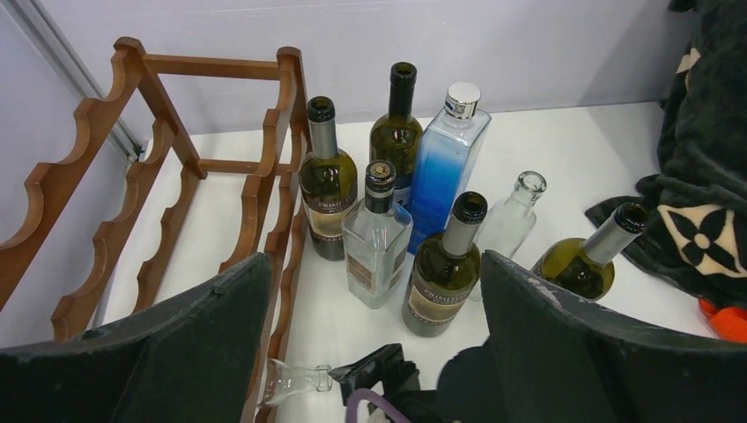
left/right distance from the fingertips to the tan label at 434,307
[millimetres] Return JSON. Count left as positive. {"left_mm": -66}
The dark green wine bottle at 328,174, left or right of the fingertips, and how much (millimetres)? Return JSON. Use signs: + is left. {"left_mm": 58}
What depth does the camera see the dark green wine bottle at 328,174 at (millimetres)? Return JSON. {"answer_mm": 455}
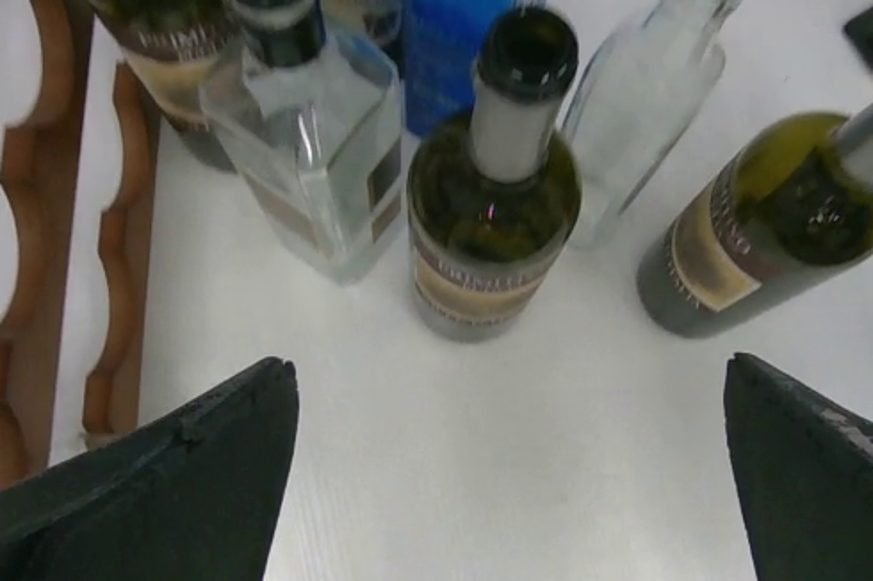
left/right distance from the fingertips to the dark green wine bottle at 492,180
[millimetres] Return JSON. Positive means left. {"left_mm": 7}
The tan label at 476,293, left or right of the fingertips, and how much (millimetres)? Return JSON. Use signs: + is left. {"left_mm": 16}
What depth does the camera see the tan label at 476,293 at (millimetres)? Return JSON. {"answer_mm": 351}
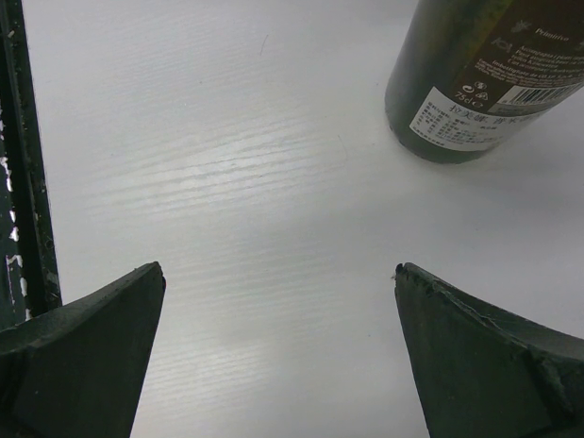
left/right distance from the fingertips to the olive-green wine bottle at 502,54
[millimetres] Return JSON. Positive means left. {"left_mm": -71}
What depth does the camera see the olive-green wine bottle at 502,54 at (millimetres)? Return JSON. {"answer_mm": 128}
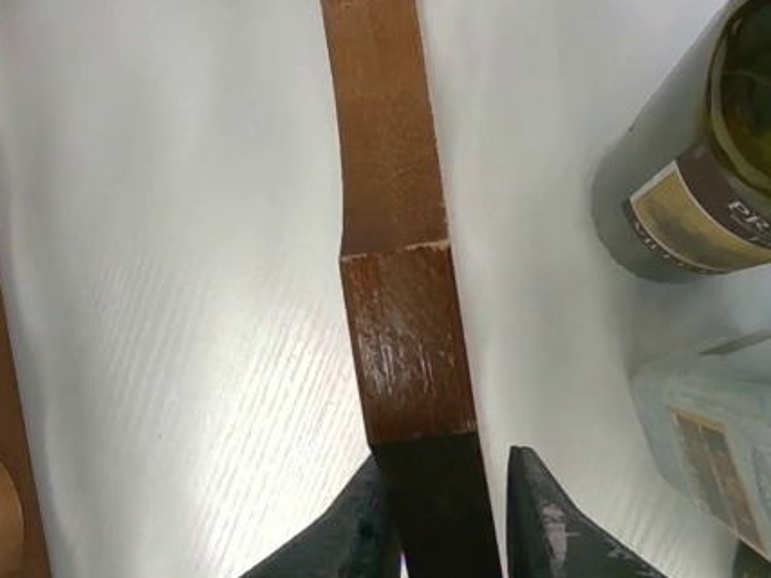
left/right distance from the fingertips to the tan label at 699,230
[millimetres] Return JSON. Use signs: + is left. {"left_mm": -74}
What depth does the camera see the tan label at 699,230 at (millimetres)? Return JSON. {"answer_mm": 238}
